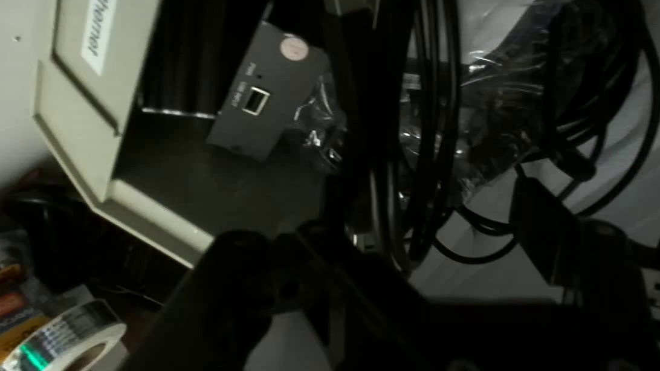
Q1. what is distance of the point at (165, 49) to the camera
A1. Close to 176 mm.

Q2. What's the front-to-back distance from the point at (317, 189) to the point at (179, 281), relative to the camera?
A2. Around 110 mm deeper.

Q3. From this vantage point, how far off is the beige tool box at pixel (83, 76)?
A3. That's 182 mm.

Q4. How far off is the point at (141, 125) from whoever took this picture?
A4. That's 223 mm.

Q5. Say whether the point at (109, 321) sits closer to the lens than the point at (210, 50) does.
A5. No.

